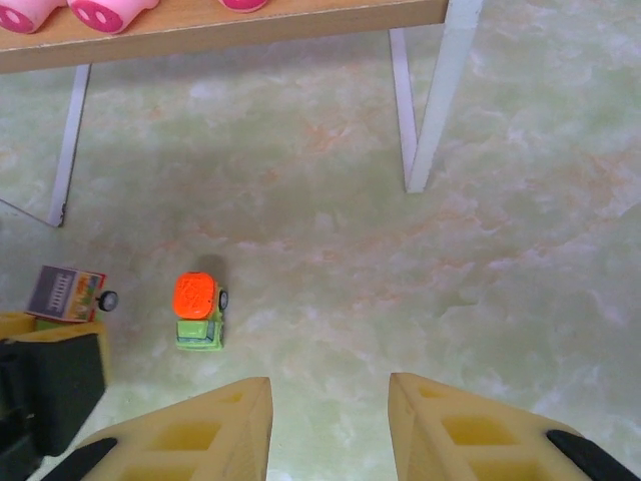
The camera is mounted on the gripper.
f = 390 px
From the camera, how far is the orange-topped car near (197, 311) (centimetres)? 24.2 cm
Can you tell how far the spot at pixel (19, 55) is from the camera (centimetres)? 15.0 cm
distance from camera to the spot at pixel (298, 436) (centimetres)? 24.5 cm
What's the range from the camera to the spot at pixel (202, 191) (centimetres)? 30.4 cm
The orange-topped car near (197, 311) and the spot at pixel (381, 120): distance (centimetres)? 19.7 cm
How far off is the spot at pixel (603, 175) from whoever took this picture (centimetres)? 27.7 cm
